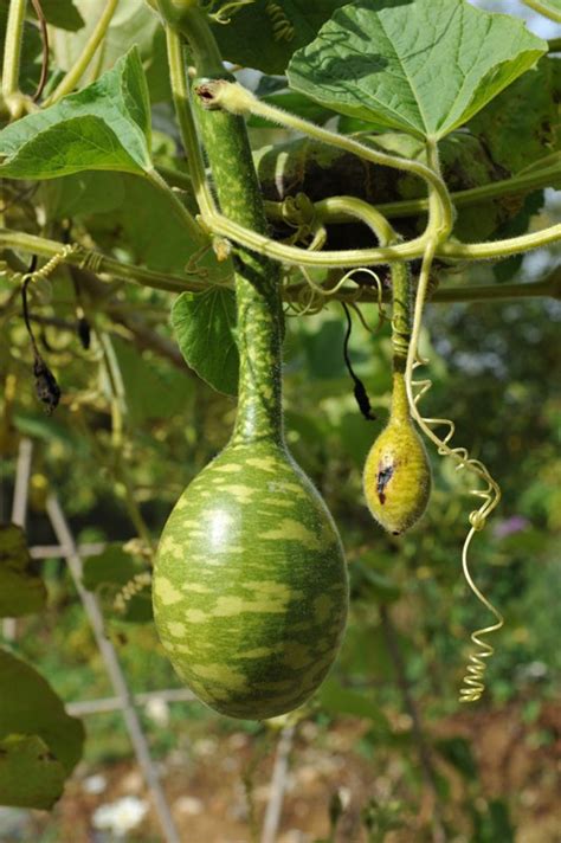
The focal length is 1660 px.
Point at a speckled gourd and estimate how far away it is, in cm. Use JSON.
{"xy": [249, 514], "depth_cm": 91.5}
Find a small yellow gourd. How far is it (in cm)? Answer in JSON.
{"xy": [399, 437], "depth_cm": 90.8}
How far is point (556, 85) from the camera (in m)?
1.13
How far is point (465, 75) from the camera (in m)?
0.92
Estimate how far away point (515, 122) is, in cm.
109.4
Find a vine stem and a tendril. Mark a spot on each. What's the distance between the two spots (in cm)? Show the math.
Vine stem: pixel (334, 139), depth ≈ 87.3 cm
Tendril: pixel (469, 464), depth ≈ 94.6 cm
Gap in the image plane ≈ 19.0 cm
Depth gap = 94.6 - 87.3 = 7.3 cm
Total distance = √(gap in the image plane² + depth gap²) = √(19.0² + 7.3²) = 20.4 cm
